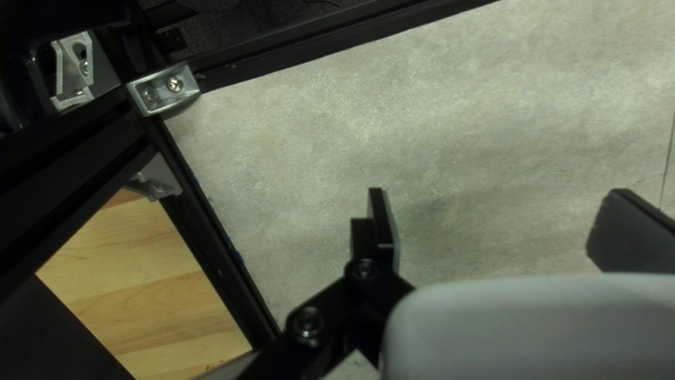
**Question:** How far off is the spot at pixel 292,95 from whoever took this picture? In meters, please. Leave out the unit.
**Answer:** 0.224

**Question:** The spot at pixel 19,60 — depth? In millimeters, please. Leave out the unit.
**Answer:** 202

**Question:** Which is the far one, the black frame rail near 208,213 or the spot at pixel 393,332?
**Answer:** black frame rail near 208,213

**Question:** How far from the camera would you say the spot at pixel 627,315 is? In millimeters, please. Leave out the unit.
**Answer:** 72

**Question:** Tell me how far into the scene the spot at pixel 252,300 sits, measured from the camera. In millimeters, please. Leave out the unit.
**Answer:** 290

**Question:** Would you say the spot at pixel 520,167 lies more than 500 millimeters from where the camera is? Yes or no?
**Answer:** No

